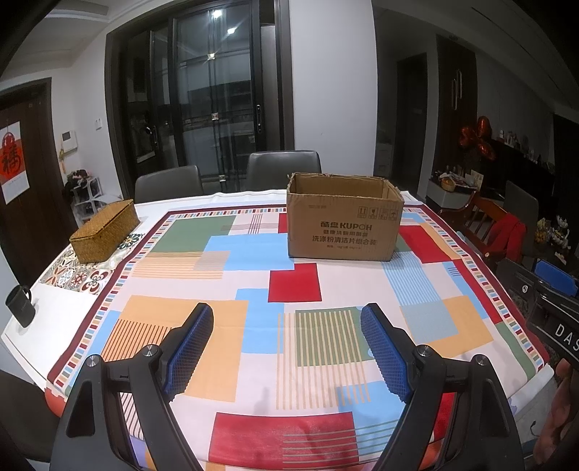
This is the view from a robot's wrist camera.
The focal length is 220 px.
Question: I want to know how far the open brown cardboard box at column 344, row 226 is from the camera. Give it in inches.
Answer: 16.7

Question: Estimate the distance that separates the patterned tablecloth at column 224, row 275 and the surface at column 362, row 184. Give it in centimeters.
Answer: 38.3

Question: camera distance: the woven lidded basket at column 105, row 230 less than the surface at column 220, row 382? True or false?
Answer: False

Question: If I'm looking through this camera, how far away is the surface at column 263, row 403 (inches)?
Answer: 9.2

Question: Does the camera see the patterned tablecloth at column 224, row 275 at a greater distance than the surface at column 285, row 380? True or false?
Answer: True

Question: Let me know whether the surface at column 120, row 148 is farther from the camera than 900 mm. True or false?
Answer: True

